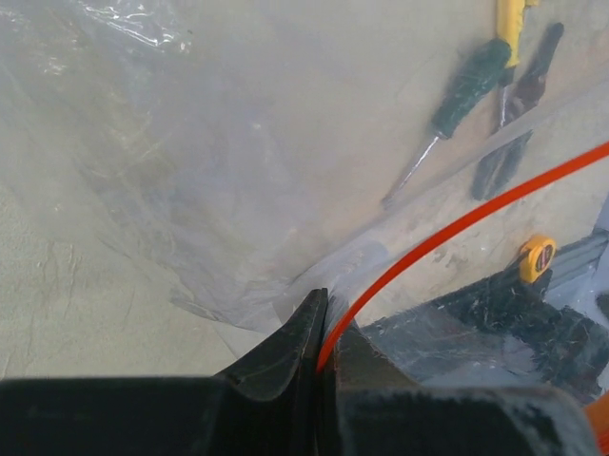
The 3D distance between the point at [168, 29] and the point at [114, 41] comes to 2.5 centimetres.
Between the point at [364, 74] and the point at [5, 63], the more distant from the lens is the point at [364, 74].
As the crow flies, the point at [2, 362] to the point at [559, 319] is 53.9 centimetres.
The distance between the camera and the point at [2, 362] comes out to 23.8 centimetres.
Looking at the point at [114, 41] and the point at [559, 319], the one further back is the point at [559, 319].
